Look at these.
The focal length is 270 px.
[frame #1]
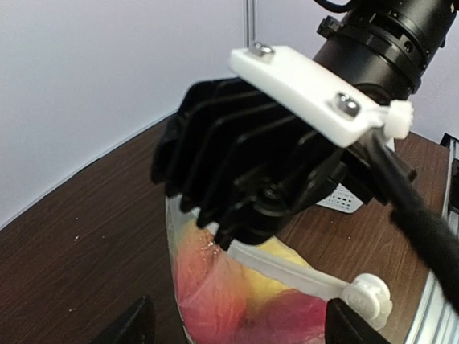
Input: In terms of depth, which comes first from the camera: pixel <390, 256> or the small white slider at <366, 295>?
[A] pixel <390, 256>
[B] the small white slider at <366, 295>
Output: [B] the small white slider at <366, 295>
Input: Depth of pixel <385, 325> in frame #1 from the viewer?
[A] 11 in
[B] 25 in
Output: [A] 11 in
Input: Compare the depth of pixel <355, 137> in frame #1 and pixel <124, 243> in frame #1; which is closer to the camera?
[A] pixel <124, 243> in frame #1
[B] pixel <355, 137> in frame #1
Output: [B] pixel <355, 137> in frame #1
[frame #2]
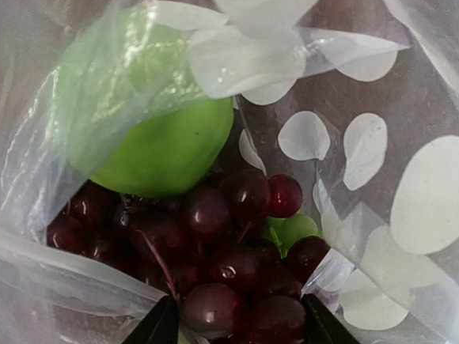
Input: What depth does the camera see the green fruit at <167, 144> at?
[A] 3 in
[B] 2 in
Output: [A] 3 in
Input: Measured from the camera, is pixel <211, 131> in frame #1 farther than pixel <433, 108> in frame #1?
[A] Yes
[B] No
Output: [B] No
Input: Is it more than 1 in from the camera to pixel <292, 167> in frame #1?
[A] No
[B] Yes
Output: [B] Yes
